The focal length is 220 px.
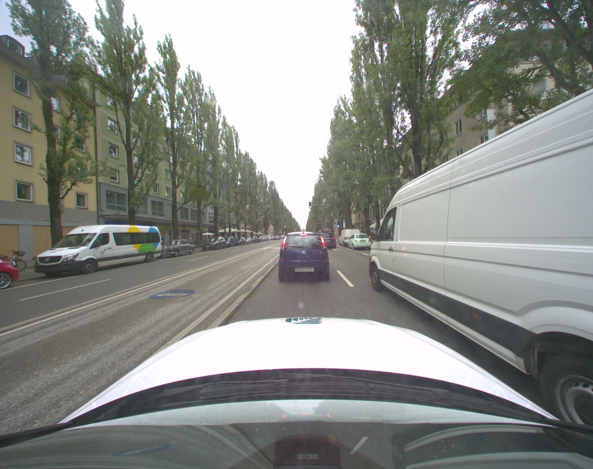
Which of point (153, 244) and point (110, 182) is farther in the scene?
point (110, 182)

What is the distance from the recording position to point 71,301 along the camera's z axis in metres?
5.81

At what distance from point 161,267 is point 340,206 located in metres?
43.4

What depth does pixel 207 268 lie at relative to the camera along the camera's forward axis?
33.1 ft

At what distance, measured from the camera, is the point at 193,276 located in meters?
8.06

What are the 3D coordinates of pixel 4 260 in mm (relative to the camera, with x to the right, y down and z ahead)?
(-11029, 1005, 8275)

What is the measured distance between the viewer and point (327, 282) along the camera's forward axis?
6926mm

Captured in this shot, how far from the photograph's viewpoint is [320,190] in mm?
61433

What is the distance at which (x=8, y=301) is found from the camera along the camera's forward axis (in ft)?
20.2

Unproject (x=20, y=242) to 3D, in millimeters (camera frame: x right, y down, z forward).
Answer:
(-21904, 750, 17314)

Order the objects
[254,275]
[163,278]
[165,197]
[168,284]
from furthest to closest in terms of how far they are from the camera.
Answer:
[165,197], [163,278], [254,275], [168,284]

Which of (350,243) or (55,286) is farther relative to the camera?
(350,243)

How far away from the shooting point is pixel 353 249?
2010 centimetres

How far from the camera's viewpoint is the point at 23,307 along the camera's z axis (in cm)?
536

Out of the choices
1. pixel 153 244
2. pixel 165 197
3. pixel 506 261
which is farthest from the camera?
pixel 165 197

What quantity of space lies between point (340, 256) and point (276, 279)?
7.98m

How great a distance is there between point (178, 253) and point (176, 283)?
14.6m

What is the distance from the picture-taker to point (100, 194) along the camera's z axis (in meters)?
24.3

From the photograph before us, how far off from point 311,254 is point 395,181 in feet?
42.4

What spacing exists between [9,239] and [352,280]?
25.5 meters

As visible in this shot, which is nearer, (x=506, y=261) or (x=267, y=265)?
(x=506, y=261)

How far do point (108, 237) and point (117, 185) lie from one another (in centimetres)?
1924

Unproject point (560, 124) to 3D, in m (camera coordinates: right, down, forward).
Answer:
(1.99, -0.82, 1.70)
